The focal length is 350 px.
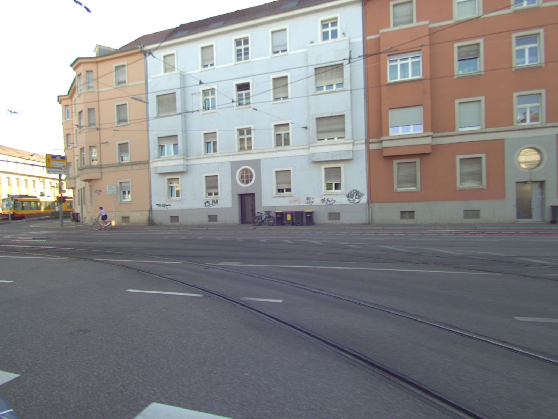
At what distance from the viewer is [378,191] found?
2386 cm

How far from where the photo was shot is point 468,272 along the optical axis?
23.6 ft

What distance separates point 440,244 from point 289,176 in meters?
14.9

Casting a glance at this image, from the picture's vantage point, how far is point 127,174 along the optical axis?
30011 mm

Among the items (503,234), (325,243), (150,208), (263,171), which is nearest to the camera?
(325,243)

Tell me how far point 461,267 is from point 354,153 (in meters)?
17.2

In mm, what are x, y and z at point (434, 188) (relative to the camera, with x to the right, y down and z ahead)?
(9806, -1327, 22862)

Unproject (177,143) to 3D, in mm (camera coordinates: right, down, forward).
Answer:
(-8300, -5219, 27903)

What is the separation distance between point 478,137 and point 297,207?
39.4ft

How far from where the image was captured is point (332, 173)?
2494 cm

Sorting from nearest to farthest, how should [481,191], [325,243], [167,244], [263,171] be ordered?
[325,243] → [167,244] → [481,191] → [263,171]

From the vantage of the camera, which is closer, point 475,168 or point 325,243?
point 325,243

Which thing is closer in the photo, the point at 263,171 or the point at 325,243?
the point at 325,243

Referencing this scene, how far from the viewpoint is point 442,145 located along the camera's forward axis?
74.4 feet

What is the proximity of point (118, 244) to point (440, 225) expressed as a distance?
62.2ft

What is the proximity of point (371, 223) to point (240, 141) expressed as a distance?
11397 mm

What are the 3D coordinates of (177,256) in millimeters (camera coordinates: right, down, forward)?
(-3186, 1415, 10700)

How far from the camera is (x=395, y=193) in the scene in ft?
77.3

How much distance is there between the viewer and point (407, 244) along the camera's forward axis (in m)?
12.3

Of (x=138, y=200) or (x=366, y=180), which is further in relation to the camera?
(x=138, y=200)

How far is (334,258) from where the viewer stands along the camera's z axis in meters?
9.52

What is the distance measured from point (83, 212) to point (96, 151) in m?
8.74

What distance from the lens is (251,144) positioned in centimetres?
2782
